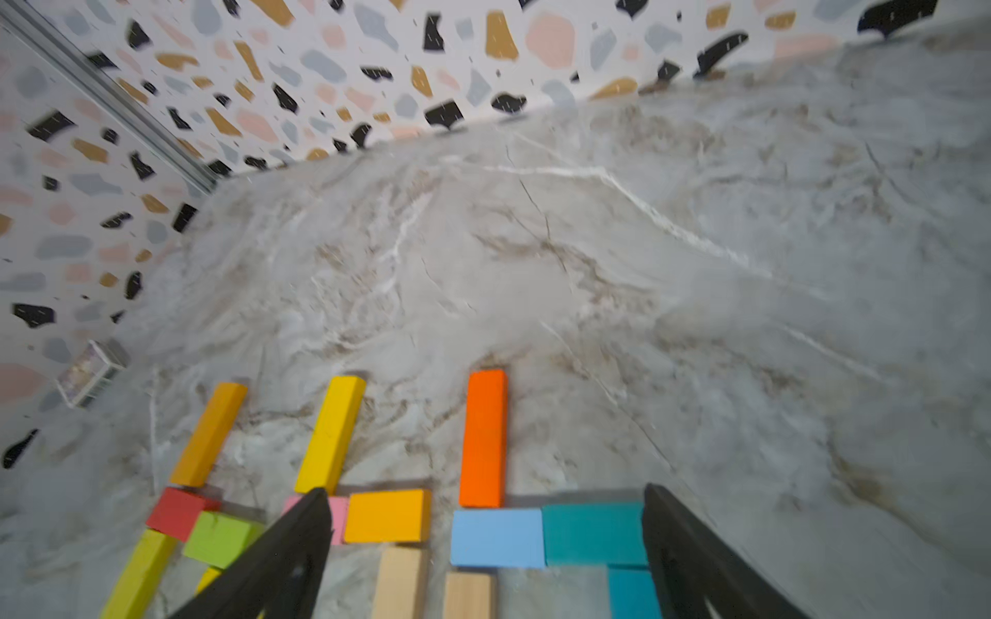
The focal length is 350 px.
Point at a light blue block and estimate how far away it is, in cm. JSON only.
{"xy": [497, 538], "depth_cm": 21.7}
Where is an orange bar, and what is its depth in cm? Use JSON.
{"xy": [483, 458], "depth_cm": 24.3}
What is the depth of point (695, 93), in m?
0.376
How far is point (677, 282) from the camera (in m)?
0.276
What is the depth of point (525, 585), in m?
0.214
